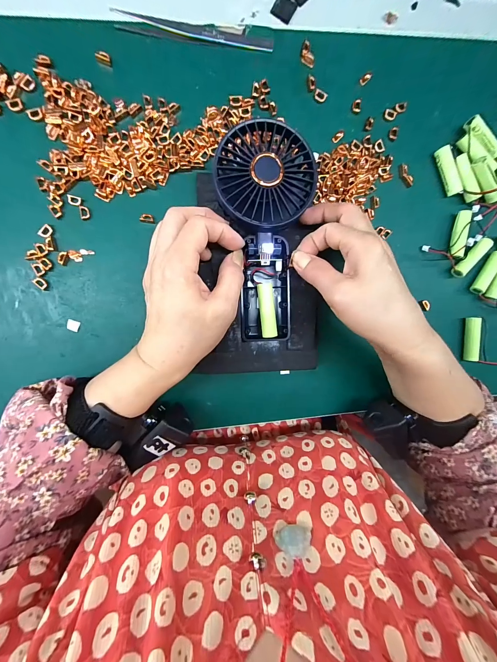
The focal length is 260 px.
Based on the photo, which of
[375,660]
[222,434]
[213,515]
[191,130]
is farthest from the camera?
[222,434]

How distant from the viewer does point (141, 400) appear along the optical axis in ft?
0.670

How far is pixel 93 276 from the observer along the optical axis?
254mm

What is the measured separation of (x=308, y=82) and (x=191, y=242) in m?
0.228

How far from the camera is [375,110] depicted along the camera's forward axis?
28.1 centimetres

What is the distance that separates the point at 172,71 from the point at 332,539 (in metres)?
0.426

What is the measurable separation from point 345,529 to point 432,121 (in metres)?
0.409

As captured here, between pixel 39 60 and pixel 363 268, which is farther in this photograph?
pixel 39 60

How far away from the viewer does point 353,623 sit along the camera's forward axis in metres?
0.155

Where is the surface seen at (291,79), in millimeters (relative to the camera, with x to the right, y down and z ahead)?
(44, -256, 268)

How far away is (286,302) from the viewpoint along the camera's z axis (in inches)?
9.70

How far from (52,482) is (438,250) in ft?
1.366

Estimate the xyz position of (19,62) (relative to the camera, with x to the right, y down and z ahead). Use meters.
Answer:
(-0.206, -0.240, 0.236)

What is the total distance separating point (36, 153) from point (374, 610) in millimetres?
431

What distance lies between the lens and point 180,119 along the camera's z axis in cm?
25.5

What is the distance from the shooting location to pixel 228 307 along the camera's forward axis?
203 mm

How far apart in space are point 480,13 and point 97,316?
1.726 feet

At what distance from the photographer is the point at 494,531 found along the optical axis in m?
0.213

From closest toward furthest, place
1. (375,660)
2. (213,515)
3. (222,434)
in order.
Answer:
1. (375,660)
2. (213,515)
3. (222,434)

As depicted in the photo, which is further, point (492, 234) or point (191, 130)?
point (492, 234)

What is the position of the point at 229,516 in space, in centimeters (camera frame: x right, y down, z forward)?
(-1.5, 14.3, 20.2)

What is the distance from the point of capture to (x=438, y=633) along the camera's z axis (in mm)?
148

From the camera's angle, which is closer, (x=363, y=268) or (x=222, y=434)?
(x=363, y=268)
